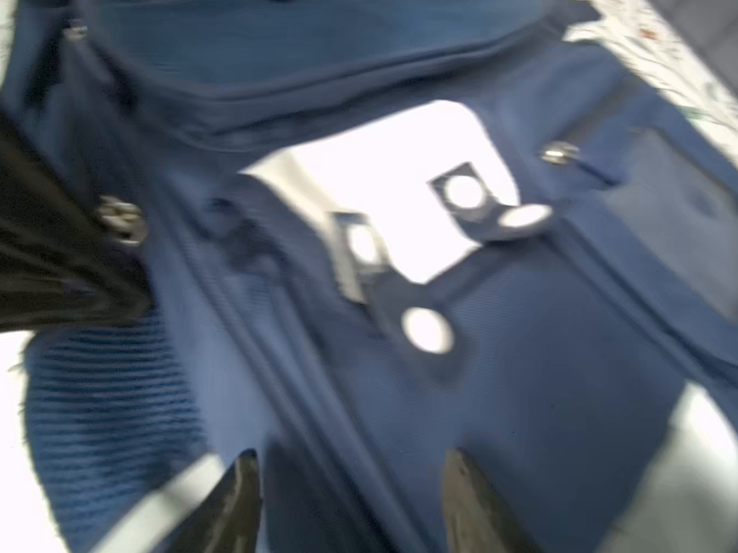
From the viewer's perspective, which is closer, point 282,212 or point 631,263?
point 282,212

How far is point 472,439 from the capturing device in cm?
12.1

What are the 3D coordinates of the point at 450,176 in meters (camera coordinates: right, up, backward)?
(0.034, 0.040, -0.155)

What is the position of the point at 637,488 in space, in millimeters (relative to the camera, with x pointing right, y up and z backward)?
(93, -68, -135)

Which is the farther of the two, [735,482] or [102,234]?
[735,482]

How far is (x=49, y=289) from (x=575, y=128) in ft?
0.751

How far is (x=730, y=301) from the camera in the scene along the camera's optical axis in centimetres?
17.9

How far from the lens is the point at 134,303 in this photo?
0.409ft

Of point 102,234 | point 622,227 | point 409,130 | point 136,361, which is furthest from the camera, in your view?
point 622,227

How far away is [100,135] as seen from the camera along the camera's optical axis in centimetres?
12.4

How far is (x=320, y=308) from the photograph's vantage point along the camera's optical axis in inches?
4.68

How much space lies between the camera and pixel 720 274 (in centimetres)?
18.4

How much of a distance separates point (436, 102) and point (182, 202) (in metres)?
0.115

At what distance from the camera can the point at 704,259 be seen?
185 millimetres

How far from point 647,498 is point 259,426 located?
134mm

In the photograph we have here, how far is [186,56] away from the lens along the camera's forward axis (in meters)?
0.126

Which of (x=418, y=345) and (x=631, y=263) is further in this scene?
(x=631, y=263)

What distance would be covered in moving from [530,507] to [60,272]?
15.3 centimetres

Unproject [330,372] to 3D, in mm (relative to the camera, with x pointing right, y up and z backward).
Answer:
(-12, -27, -113)

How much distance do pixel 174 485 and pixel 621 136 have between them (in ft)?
0.811

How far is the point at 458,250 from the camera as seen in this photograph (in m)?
0.145

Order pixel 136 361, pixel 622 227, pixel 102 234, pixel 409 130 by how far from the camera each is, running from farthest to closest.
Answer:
pixel 622 227 > pixel 409 130 > pixel 136 361 > pixel 102 234

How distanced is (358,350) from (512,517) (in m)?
0.058
